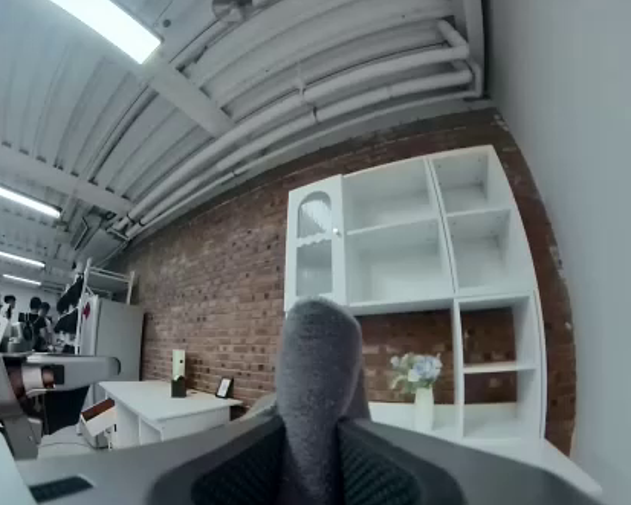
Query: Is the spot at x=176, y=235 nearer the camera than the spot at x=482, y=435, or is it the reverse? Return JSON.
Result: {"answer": "spot at x=482, y=435"}
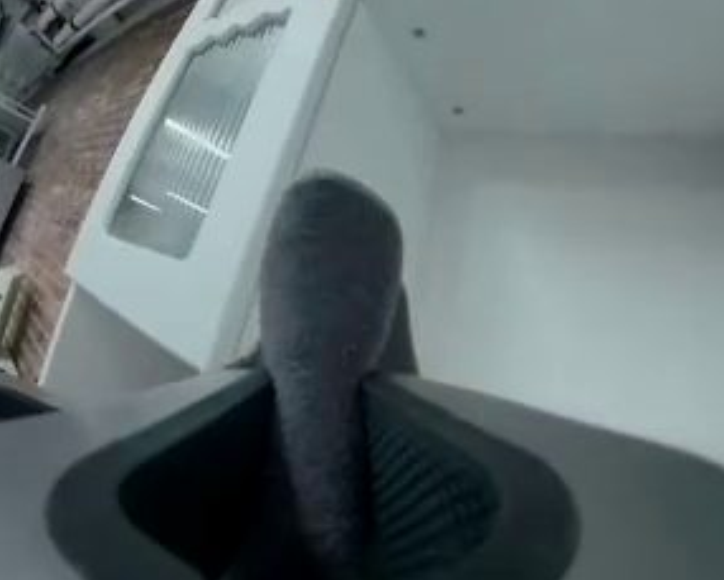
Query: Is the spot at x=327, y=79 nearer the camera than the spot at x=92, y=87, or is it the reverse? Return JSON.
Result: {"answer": "spot at x=327, y=79"}
